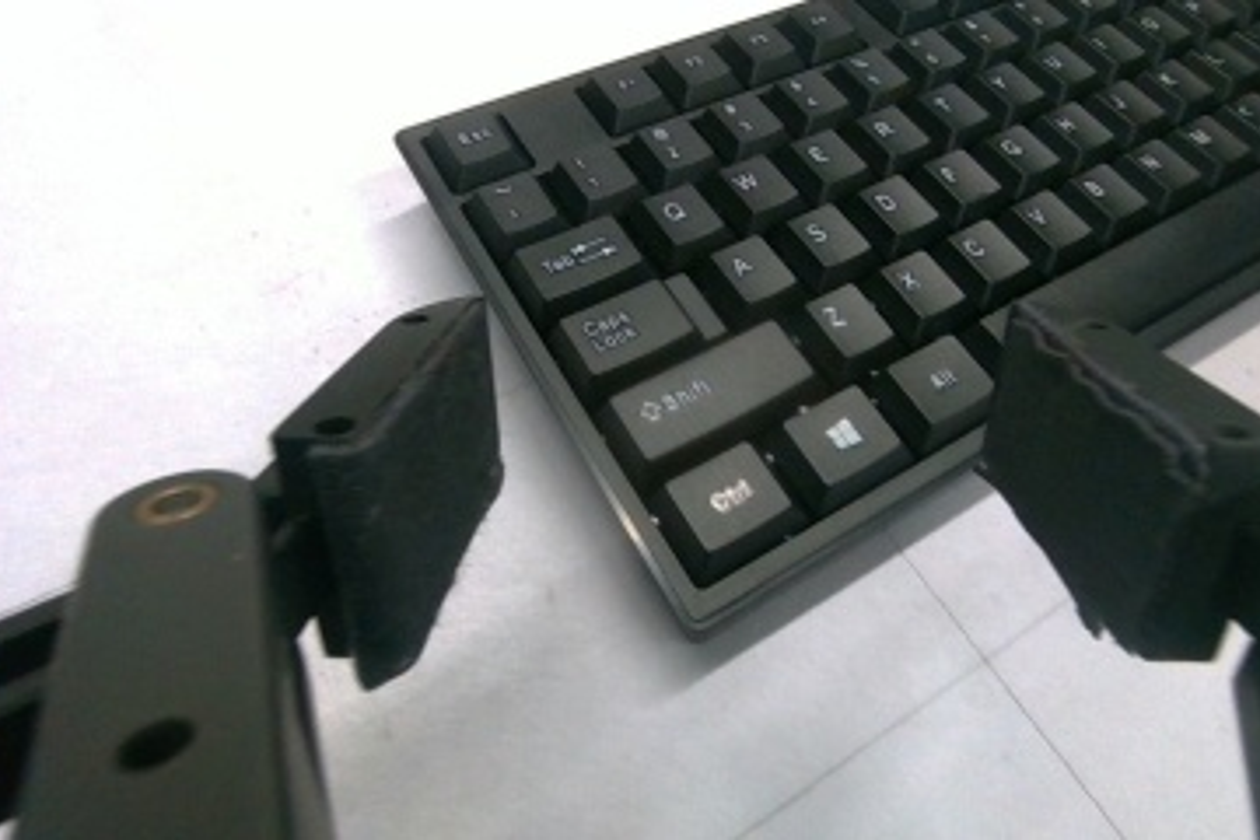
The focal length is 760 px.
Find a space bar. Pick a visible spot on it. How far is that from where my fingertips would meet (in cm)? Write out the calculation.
Where the fingertips would meet: at (726, 386), depth ≈ 10.8 cm
Space bar: at (1163, 267), depth ≈ 16.2 cm
Ahead = object depth - fingertip depth = 16.2 - 10.8 = 5.4 cm
Right of the fingertips ≈ 9.6 cm
Down from the fingertips ≈ -2.8 cm
Distance = √(ahead² + right² + down²) = √(5.4² + 9.6² + (-2.8)²) = 11.4 cm
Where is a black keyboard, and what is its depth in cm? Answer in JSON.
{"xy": [757, 215], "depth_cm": 15.7}
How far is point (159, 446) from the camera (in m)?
0.14
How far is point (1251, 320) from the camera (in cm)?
17.9
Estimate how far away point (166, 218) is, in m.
0.17
